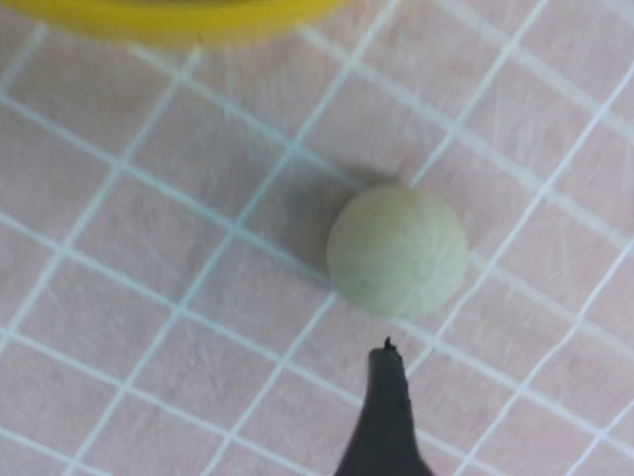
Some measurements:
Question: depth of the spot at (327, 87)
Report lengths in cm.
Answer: It's about 22.0 cm away.

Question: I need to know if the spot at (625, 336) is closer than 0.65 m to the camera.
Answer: Yes.

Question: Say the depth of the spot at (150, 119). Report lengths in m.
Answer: 0.212 m from the camera.

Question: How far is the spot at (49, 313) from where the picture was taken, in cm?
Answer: The spot at (49, 313) sits about 22.3 cm away.

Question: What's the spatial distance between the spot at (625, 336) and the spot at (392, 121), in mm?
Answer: Just about 139 mm.

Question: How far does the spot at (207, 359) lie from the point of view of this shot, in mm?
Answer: Approximately 236 mm.

